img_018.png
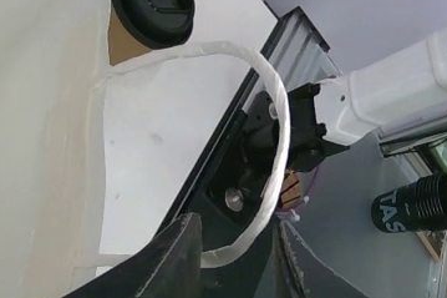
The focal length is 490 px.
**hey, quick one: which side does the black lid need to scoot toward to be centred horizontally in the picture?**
right

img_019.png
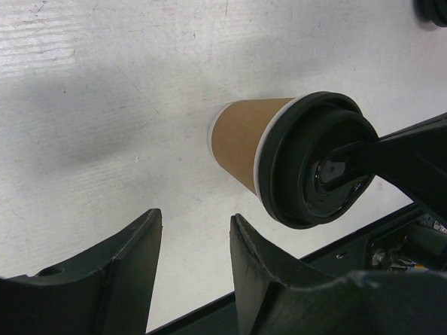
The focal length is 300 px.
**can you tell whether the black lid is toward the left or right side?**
right

